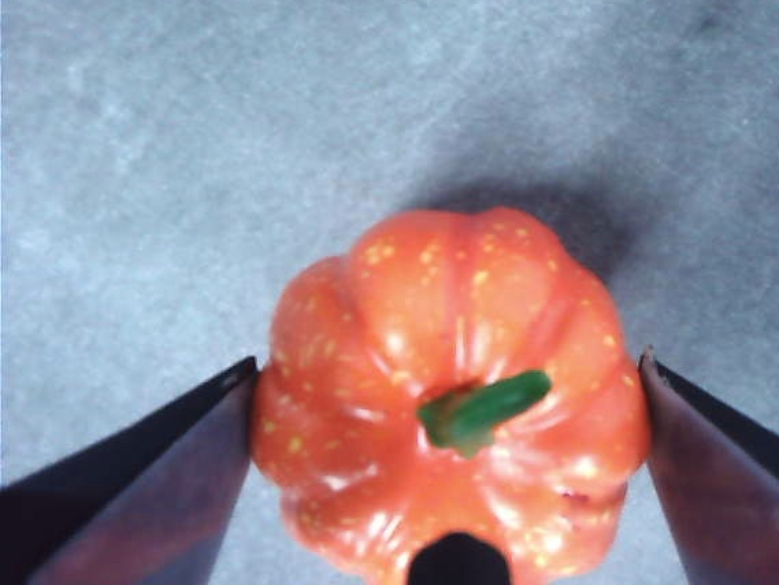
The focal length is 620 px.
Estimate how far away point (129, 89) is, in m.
0.163
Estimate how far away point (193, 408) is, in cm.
9.0
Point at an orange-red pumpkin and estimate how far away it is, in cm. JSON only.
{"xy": [453, 447], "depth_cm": 9.3}
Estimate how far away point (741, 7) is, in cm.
14.5
